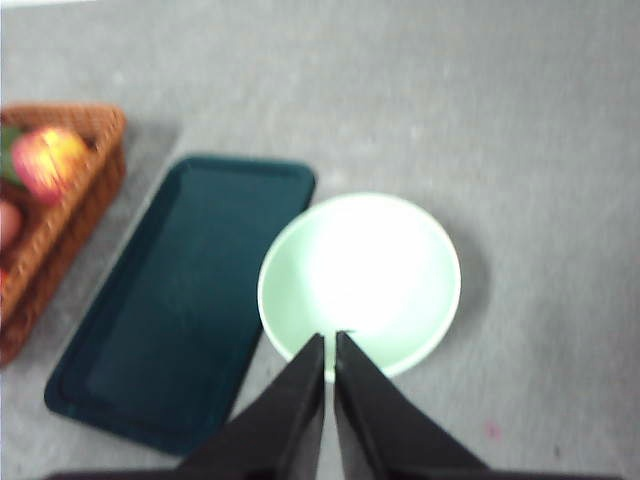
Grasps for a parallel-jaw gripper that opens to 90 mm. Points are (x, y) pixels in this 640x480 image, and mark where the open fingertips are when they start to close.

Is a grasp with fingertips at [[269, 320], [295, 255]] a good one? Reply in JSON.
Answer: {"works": false, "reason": "too_narrow"}

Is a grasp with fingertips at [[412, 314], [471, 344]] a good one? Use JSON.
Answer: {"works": true}

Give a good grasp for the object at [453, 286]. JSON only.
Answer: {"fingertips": [[352, 255], [369, 196]]}

